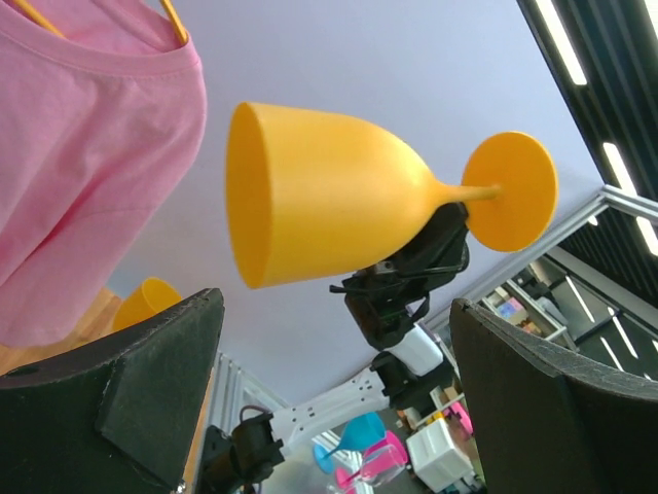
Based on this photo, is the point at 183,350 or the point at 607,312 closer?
the point at 183,350

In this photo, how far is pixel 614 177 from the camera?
3.17 m

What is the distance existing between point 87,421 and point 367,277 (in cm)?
37.6

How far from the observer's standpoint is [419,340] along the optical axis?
1.874ft

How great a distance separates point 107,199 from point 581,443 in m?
0.40

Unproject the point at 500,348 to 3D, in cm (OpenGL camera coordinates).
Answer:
(4.2, -2.5, -10.1)

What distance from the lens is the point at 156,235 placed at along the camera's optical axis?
31.73 inches

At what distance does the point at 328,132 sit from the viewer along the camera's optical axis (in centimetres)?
16.6

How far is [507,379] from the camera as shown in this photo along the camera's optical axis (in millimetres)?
97

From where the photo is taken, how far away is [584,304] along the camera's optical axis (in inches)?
173.62

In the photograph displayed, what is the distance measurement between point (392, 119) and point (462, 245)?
20.39 inches

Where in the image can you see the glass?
(308, 197)

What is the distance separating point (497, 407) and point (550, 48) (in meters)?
3.24

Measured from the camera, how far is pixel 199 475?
0.66 meters

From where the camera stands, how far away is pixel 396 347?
1.840 feet

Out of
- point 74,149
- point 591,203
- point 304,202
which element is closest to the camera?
point 304,202

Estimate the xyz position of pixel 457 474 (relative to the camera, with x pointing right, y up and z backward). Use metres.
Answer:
(1.063, -1.959, -3.477)

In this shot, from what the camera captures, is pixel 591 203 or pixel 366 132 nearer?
pixel 366 132
